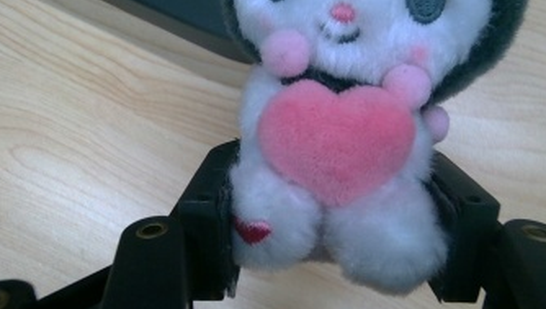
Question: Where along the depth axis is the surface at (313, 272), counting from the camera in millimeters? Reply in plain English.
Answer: The surface at (313, 272) appears at a camera distance of 183mm.

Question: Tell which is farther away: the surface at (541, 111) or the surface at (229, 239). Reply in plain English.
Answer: Between the surface at (541, 111) and the surface at (229, 239), the object deeper in the scene is the surface at (541, 111).

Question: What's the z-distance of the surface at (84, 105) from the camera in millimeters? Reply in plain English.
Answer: The camera is separated from the surface at (84, 105) by 195mm.

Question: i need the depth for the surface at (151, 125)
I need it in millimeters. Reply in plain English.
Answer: The estimated depth of the surface at (151, 125) from the camera is 193mm.

